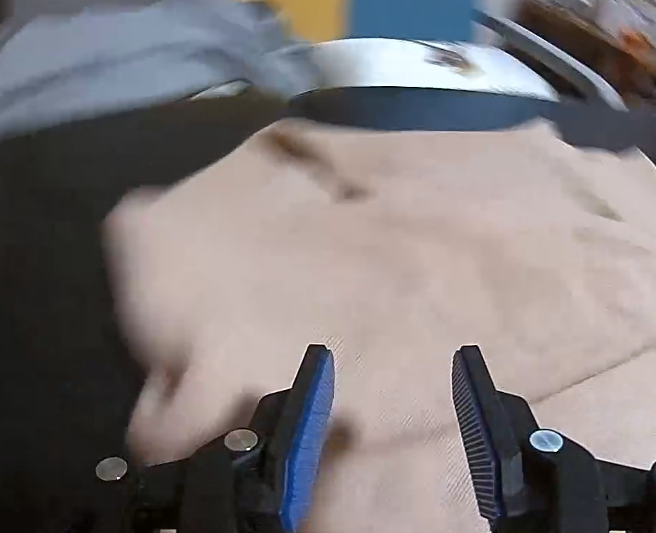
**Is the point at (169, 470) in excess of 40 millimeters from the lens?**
yes

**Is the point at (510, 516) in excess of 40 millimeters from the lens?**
yes

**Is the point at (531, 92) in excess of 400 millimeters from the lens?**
yes

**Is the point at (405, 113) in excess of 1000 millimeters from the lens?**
no

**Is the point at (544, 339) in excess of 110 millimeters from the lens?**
yes

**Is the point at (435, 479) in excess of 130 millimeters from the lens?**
yes

